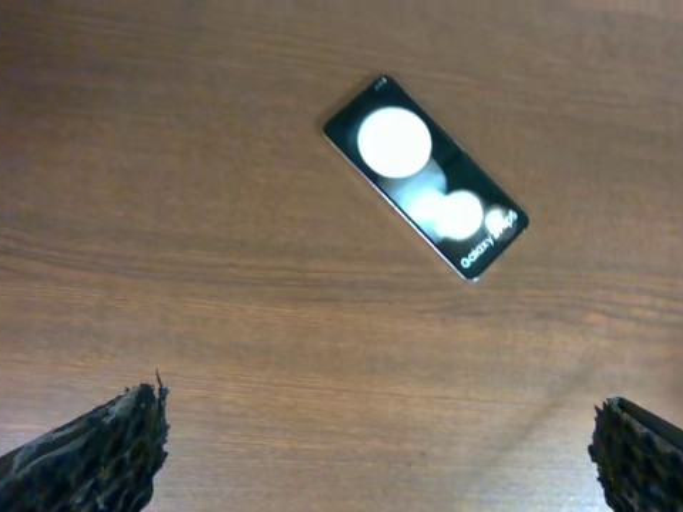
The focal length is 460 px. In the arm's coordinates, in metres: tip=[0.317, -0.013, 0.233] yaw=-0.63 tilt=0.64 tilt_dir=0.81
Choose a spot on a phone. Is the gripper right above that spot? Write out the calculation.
Phone: pixel (427, 179)
Spot straight below the gripper: (355, 361)
Error right in the picture: about 0.052 m
Error up in the picture: about 0.136 m
Picture right, in the arm's axes = (cos(yaw), sin(yaw)) = (cos(-0.63), sin(-0.63)) = (0.808, -0.589)
Picture up, in the arm's axes = (-sin(yaw), cos(yaw)) = (0.589, 0.808)
Move = error right * picture right + error up * picture up = 0.052 * (0.808, -0.589) + 0.136 * (0.589, 0.808) = (0.122, 0.079) m
Goal = tip + move = (0.317, -0.013) + (0.122, 0.079) = (0.439, 0.066) m
Distance to move = sqrt(0.122^2 + 0.079^2) = 0.145 m
Lined up (within 0.02 m)? 0.145 >= 0.02, so no
